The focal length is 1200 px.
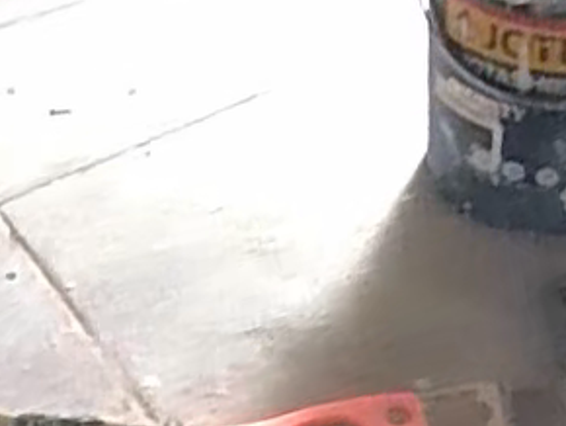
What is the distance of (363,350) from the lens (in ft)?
2.105

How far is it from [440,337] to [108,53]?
35.1cm

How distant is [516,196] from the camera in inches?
26.71

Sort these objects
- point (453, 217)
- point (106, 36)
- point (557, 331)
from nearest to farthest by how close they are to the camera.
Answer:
point (557, 331)
point (453, 217)
point (106, 36)

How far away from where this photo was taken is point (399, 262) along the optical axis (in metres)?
0.689

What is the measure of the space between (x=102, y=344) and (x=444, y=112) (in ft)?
0.782

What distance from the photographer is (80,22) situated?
34.17 inches

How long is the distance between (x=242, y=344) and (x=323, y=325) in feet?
0.149

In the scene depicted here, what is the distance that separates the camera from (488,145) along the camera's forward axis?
67.7 centimetres

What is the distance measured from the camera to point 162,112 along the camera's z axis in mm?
837

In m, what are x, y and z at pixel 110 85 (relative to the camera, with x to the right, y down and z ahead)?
(-0.123, -0.091, 0.846)

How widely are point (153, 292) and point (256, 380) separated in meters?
0.087

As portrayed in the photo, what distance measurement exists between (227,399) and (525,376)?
0.492 ft

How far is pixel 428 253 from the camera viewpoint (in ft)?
2.269

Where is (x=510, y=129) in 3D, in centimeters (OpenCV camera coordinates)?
(12.2, -4.5, 66.1)

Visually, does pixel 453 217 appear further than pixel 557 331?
Yes

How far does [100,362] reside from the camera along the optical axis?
2.101 feet

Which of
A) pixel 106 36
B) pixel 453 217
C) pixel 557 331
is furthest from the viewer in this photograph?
pixel 106 36

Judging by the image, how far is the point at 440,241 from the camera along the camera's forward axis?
0.694 m

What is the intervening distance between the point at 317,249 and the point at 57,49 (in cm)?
27.0

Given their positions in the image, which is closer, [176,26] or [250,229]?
[250,229]

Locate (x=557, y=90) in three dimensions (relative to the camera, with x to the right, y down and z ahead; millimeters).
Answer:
(140, -63, 629)
